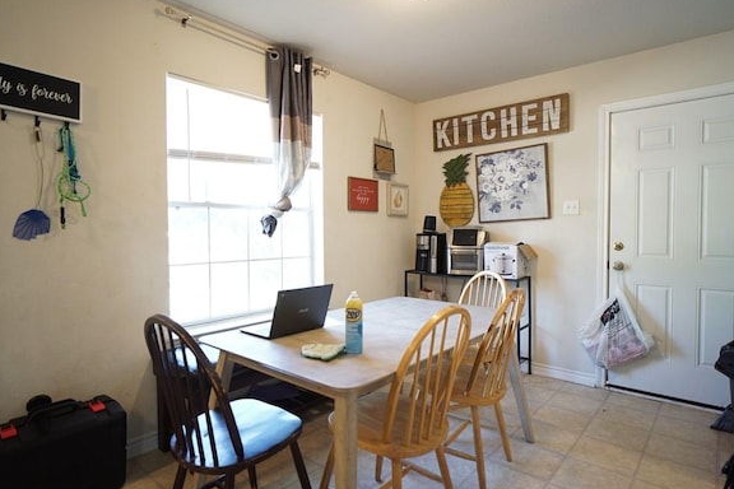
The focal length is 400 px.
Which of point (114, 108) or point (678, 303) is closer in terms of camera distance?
point (114, 108)

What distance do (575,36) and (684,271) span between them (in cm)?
176

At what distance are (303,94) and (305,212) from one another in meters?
0.87

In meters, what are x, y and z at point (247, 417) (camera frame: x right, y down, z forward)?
(-0.46, 0.67, 1.55)

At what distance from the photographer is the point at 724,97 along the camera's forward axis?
8.70 feet

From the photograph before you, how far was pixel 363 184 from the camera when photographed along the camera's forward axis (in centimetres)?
347

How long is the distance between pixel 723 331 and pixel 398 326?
2330 millimetres

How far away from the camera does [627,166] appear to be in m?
2.98

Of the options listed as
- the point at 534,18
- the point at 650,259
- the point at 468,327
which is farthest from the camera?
the point at 650,259

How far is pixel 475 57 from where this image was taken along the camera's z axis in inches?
116

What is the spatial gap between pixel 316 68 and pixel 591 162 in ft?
7.27

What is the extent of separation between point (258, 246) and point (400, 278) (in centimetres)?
159

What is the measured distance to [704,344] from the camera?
9.03 feet

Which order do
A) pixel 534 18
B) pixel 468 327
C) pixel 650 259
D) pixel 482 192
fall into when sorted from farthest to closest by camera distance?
1. pixel 482 192
2. pixel 650 259
3. pixel 534 18
4. pixel 468 327

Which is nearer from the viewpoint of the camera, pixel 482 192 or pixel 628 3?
pixel 628 3

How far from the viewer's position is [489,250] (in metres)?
3.35

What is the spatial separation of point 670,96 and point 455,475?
2830mm

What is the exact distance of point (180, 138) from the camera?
2397 mm

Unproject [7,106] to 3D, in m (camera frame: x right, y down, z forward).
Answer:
(-1.55, -0.60, 1.70)

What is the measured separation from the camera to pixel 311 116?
2904mm

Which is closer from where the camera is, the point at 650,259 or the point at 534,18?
the point at 534,18

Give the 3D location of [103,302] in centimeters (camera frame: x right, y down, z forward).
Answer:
(-134, 29, 201)

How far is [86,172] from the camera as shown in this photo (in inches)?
76.5
